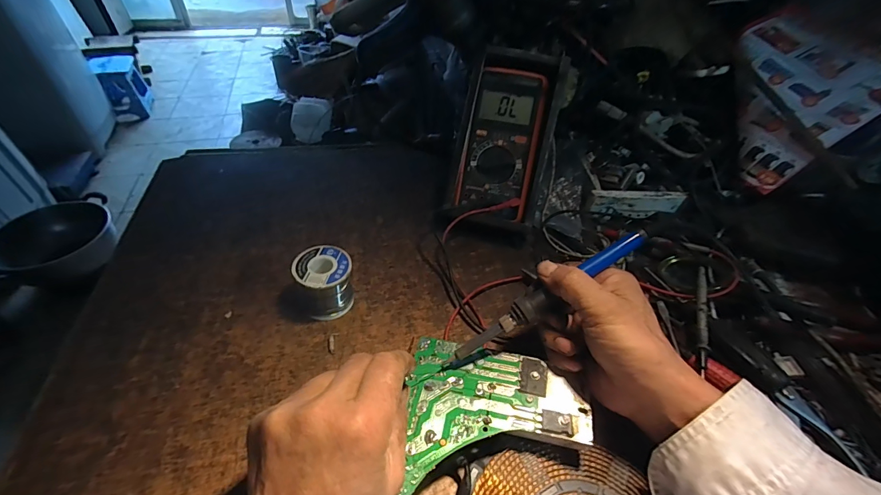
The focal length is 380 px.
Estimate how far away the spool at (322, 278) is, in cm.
36.6
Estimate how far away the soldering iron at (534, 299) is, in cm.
30.5
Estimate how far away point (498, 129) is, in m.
0.429
